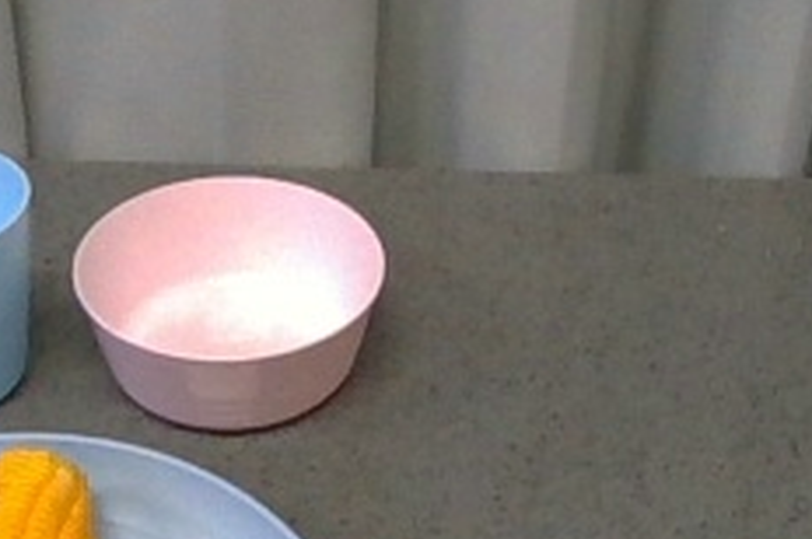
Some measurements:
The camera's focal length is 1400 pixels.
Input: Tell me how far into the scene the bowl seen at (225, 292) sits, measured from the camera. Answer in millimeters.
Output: About 585 millimeters.
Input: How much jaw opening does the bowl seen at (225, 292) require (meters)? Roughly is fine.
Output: About 0.11 meters.
